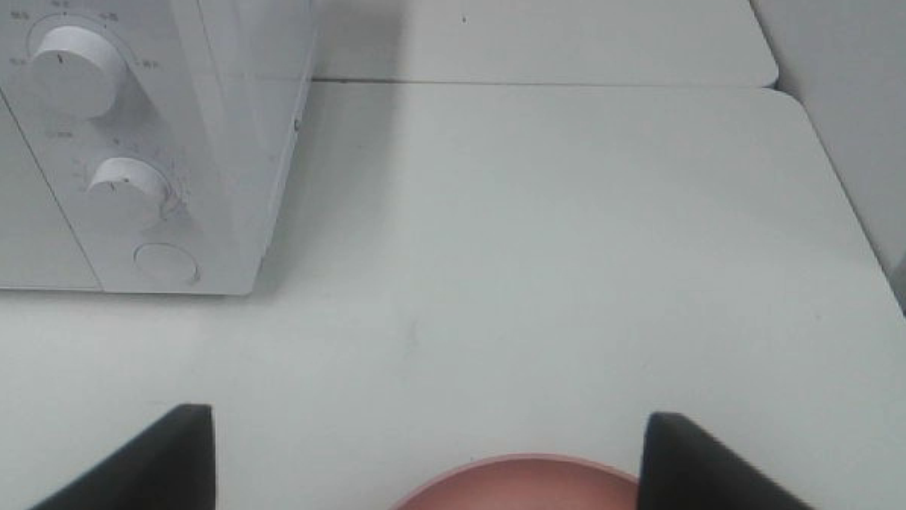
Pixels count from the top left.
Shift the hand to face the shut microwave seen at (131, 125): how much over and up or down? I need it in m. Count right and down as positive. (-0.140, -0.003)
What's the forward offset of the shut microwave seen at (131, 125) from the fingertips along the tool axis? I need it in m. 0.268
